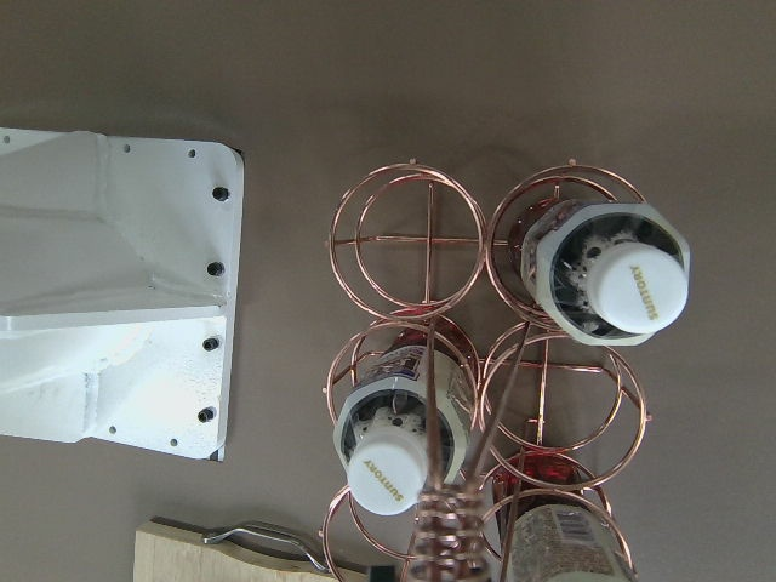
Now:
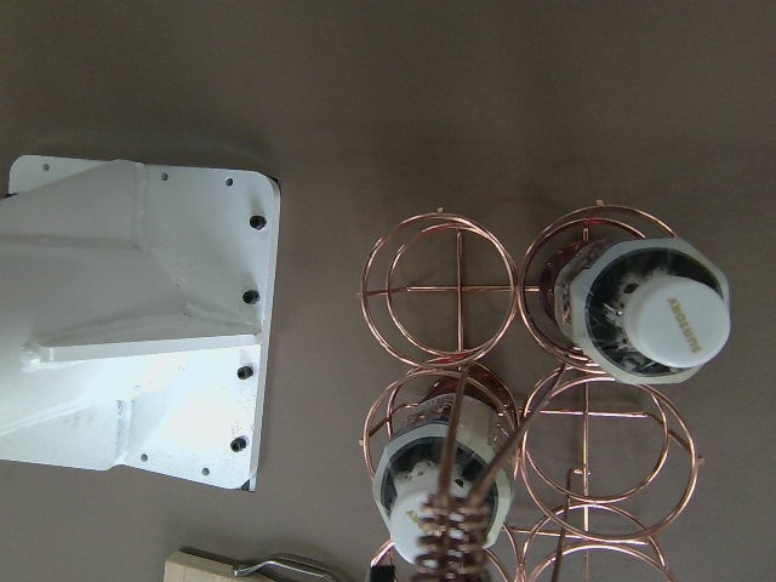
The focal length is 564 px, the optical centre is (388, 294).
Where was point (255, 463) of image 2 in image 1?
[223, 434]
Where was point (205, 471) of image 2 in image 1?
[173, 441]
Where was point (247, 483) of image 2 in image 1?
[216, 453]
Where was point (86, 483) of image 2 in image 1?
[56, 456]
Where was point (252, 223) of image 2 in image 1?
[215, 195]
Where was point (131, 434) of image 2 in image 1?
[99, 407]
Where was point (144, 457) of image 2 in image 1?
[113, 429]
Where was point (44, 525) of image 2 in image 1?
[15, 499]
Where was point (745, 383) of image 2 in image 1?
[697, 347]
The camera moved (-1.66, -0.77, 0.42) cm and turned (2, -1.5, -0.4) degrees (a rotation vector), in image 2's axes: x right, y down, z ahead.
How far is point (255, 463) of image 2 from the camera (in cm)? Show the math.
Match in image 1: (223, 434)
Lens distortion: small
With the camera's turn undone = (223, 434) rotated by (-2, 1.5, 0.4) degrees = (236, 453)
Disparity in x = 236 - 255 = -19 px
Pixels from centre = 236 - 388 = -152 px
Depth = (focal length · move right - pixels from centre · move ahead) / disparity = (564 · (-1.66) - (-152) · 0.42) / (-19) = (-936.24 - (-63.84)) / (-19) = -872.4 / (-19) = 45.9 cm
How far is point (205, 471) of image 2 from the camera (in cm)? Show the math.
Match in image 1: (173, 441)
Lens distortion: small
With the camera's turn undone = (173, 441) rotated by (-2, 1.5, 0.4) degrees = (187, 459)
Disparity in x = 187 - 205 = -18 px
Pixels from centre = 187 - 388 = -201 px
Depth = (focal length · move right - pixels from centre · move ahead) / disparity = (564 · (-1.66) - (-201) · 0.42) / (-18) = (-936.24 - (-84.42)) / (-18) = -851.82 / (-18) = 47.3 cm
